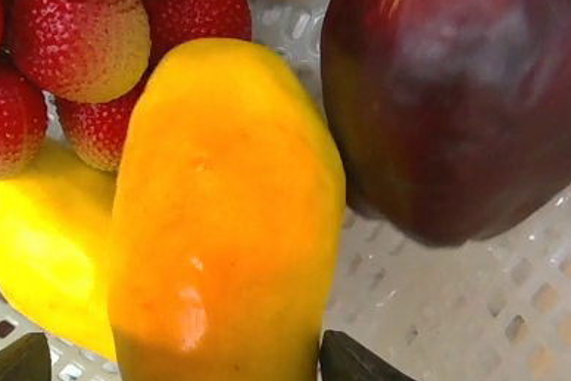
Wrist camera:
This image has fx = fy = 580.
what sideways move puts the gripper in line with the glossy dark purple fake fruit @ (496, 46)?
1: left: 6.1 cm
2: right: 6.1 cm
2: right: 6.1 cm
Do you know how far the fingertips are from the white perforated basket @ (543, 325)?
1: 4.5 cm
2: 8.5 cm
2: 8.5 cm
